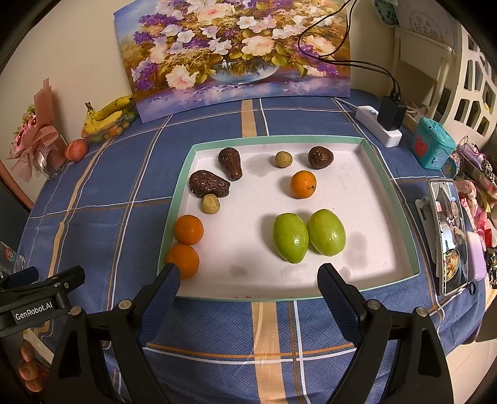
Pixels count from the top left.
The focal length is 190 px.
Going by the photo, to move the green fruit at (290, 236) to where the power strip is, would you go right or left? right
Which way across the photo must the power strip be dragged so that it reaches the flower painting? Answer right or left. left
Against the power strip, is the green fruit at (290, 236) nearer to or farther from the camera? Reply closer or farther. closer
Which is true of the flower painting compared with the green fruit at (290, 236): it is farther from the camera, or it is closer to the camera? farther
Moving the power strip toward the green fruit at (290, 236): up or down, as seen in the picture? down
